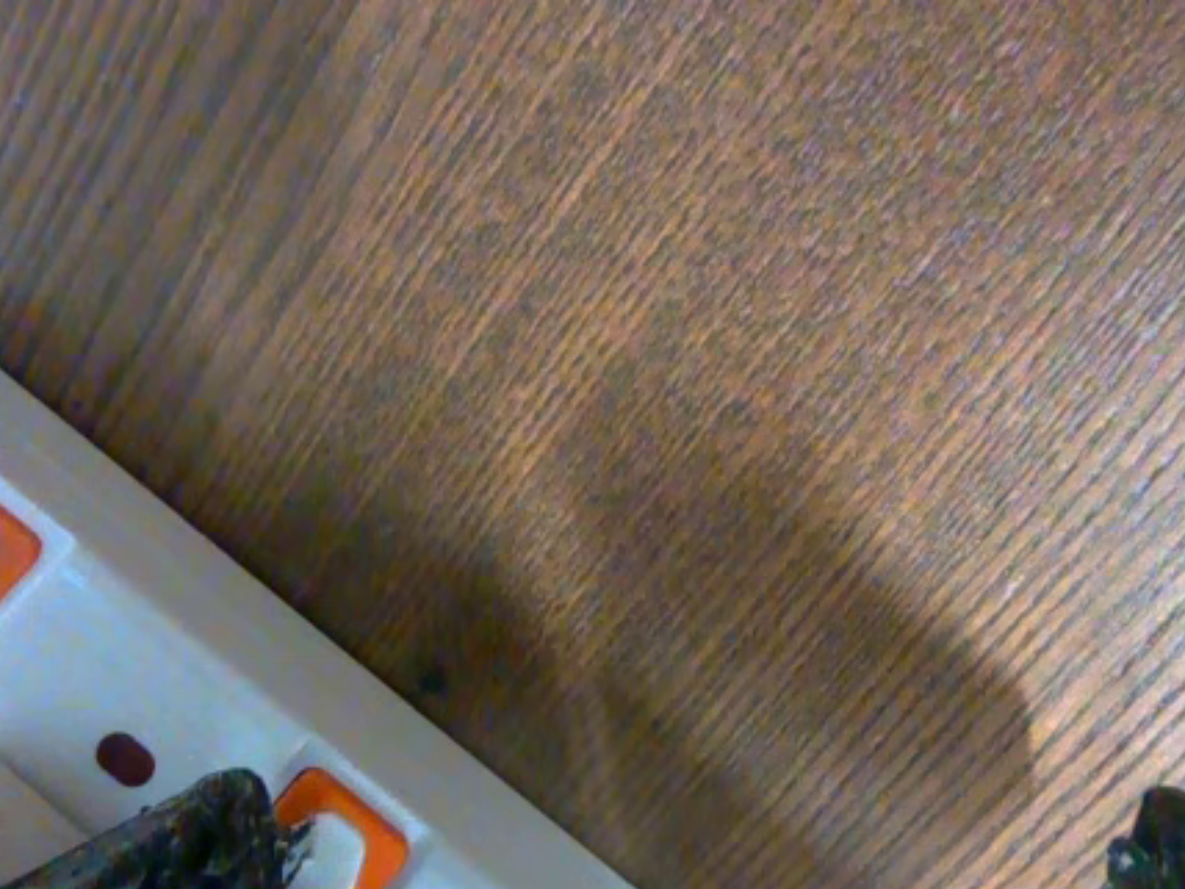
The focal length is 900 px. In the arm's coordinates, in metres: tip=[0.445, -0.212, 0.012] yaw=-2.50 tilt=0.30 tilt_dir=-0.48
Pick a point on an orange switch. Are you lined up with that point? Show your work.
Orange switch: pixel (317, 801)
Spot straight below the gripper: (728, 739)
Error right in the picture ≈ -0.044 m
Error up in the picture ≈ -0.001 m
Picture right, in the arm's axes = (cos(yaw), sin(yaw)) = (cos(-2.50), sin(-2.50)) = (-0.801, -0.598)
Picture up, in the arm's axes = (-sin(yaw), cos(yaw)) = (0.598, -0.801)
Move = error right * picture right + error up * picture up = -0.044 * (-0.801, -0.598) + (-0.001) * (0.598, -0.801) = (0.035, 0.027) m
Target = tip + move = (0.445, -0.212) + (0.035, 0.027) = (0.480, -0.185) m
Length of the move = sqrt(0.035^2 + 0.027^2) = 0.044 m
Lined up (within 0.02 m)? 0.044 >= 0.02, so no
